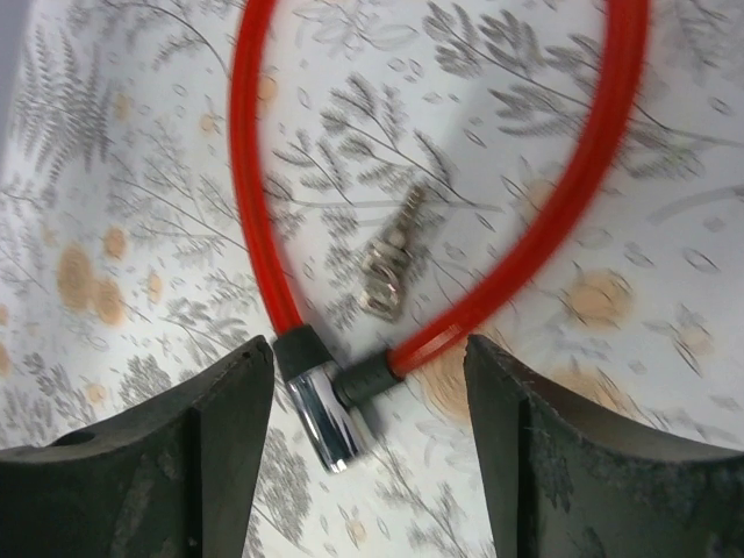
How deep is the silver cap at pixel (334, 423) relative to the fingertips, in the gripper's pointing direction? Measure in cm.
That'd be 0.5 cm.
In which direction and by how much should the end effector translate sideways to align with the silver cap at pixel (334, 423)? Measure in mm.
About 14 mm left, I think.
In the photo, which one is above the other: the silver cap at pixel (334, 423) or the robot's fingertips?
The robot's fingertips appear above the silver cap at pixel (334, 423) in the photo.
